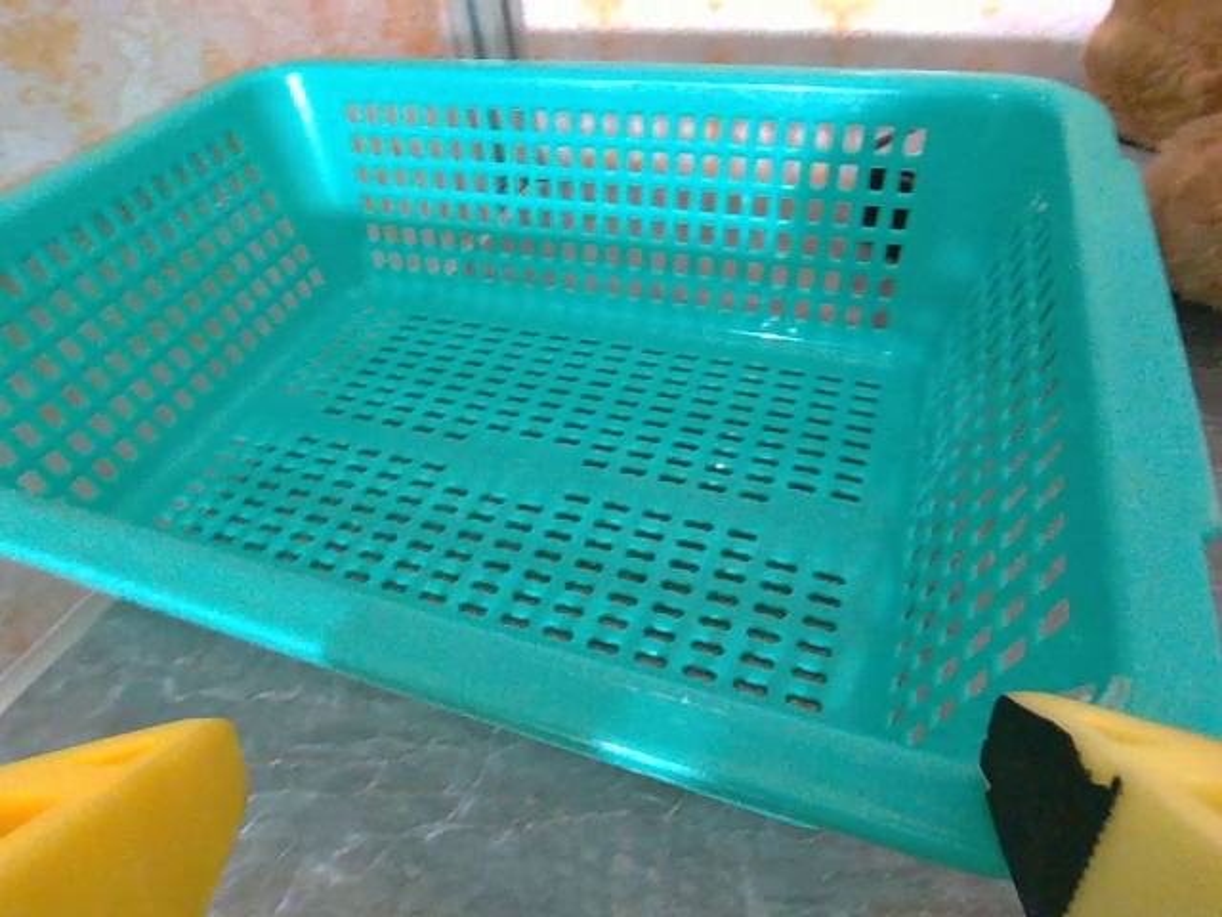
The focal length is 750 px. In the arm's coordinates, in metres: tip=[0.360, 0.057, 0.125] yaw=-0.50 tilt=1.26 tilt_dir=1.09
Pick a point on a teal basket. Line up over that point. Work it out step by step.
Teal basket: pixel (611, 211)
Spot straight below the gripper: (618, 784)
Gap right in the picture ≈ -0.003 m
Gap up in the picture ≈ 0.237 m
Picture right, in the arm's axes = (cos(yaw), sin(yaw)) = (cos(-0.50), sin(-0.50)) = (0.878, -0.479)
Picture up, in the arm's axes = (-sin(yaw), cos(yaw)) = (0.479, 0.878)
Move = gap right × picture right + gap up × picture up = -0.003 × (0.878, -0.479) + 0.237 × (0.479, 0.878) = (0.111, 0.210) m
New position = tip + move = (0.360, 0.057) + (0.111, 0.210) = (0.471, 0.267) m
Distance to move = √(0.111² + 0.210²) = 0.238 m
Lined up to begin with (within 0.02 m)? 0.238 ≥ 0.02, so no
